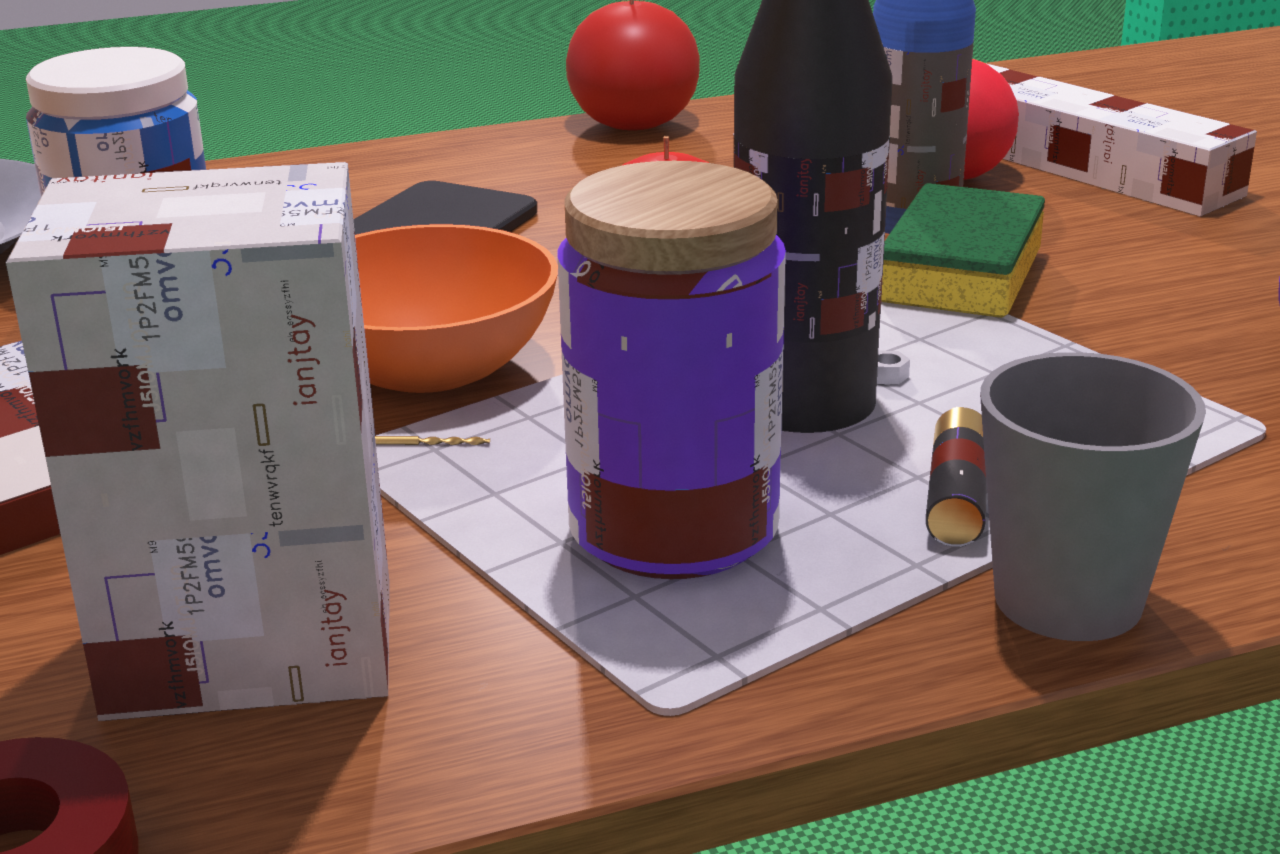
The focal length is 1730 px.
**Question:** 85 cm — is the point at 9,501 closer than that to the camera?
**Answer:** Yes

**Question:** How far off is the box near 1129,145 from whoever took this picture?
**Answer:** 92.6 cm

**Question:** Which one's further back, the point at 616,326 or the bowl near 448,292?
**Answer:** The bowl near 448,292

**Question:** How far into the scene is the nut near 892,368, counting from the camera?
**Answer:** 72.9 cm

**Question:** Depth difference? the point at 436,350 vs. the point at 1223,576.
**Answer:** 9.7 cm

